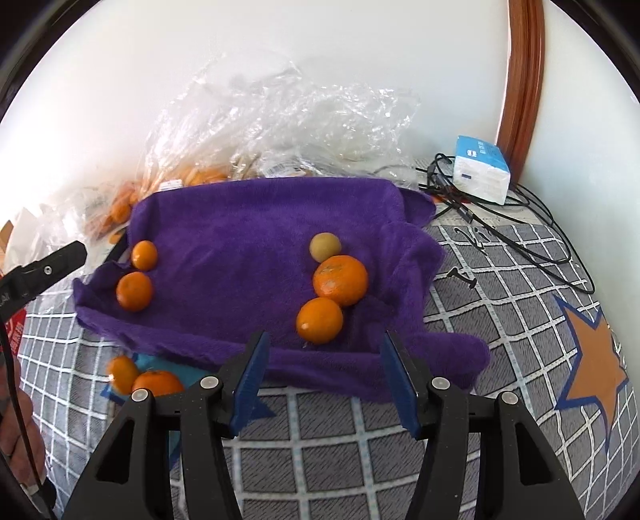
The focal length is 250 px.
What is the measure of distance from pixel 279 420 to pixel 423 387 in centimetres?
11.4

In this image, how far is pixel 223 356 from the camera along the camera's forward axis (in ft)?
0.467

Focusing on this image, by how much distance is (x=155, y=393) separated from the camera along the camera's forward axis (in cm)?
11.9

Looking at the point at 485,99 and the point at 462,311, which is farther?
the point at 485,99

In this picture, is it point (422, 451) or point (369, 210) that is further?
point (369, 210)

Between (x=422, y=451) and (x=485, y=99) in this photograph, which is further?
(x=485, y=99)

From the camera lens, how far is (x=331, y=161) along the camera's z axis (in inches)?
11.83

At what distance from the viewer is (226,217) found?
28.2 cm

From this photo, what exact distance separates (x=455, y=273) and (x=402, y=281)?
72 mm

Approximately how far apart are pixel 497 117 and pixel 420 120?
0.192m

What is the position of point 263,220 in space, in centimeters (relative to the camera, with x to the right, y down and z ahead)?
(-7.0, -6.0, 27.2)

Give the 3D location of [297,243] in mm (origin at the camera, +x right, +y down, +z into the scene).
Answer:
(-27, -28, 241)

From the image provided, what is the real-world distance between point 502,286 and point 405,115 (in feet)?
0.874

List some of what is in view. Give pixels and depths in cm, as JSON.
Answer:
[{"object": "smaller orange", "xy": [320, 320], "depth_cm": 16.2}]

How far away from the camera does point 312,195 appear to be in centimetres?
27.2

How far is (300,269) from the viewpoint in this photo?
219 mm

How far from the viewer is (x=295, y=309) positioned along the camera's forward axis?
19.4 centimetres

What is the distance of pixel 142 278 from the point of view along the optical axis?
0.190m
